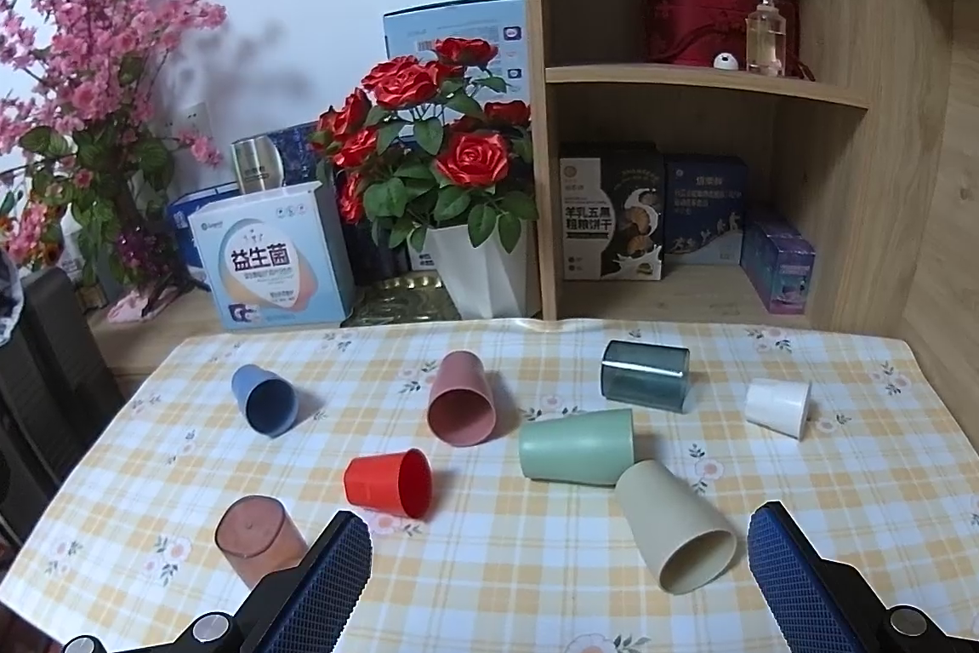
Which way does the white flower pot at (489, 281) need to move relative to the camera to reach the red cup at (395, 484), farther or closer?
closer

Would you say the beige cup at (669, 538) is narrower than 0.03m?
no

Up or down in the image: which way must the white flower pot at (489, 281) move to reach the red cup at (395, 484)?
down

